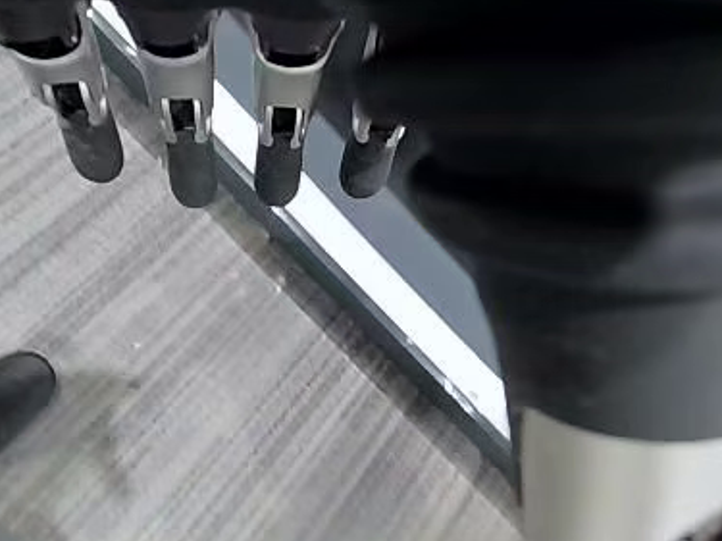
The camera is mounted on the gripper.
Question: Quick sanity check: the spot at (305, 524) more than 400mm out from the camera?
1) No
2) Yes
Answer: 2

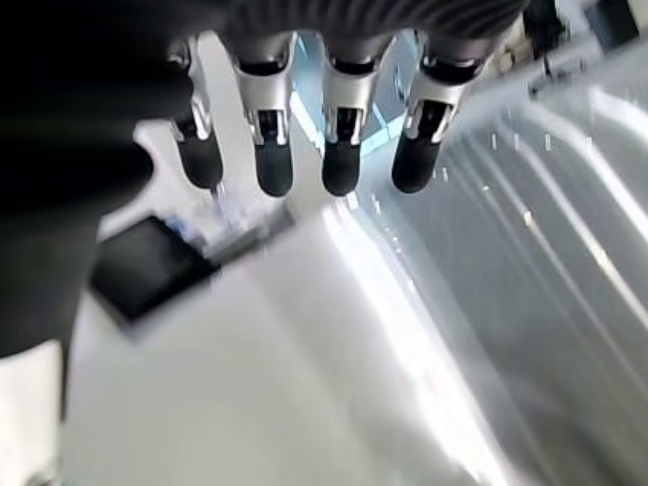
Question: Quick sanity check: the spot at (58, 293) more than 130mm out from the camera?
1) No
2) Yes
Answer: 1

